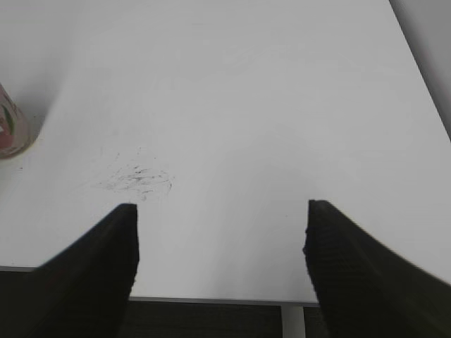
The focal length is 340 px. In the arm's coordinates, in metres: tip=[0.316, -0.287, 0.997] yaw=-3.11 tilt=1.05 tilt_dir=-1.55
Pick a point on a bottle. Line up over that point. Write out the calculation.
Bottle: pixel (15, 128)
Spot straight below the gripper: (215, 336)
Offset right in the image: about -0.224 m
Offset up in the image: about 0.206 m
Image right, in the arm's axes = (cos(yaw), sin(yaw)) = (cos(-3.11), sin(-3.11)) = (-1.000, -0.032)
Image up, in the arm's axes = (-sin(yaw), cos(yaw)) = (0.032, -1.000)
Move = offset right * image right + offset up * image up = -0.224 * (-1.000, -0.032) + 0.206 * (0.032, -1.000) = (0.231, -0.199) m
Target = tip + move = (0.316, -0.287) + (0.231, -0.199) = (0.547, -0.486) m
Distance to move = sqrt(0.231^2 + (-0.199)^2) = 0.305 m
Lined up to begin with (within 0.02 m)? 0.305 >= 0.02, so no
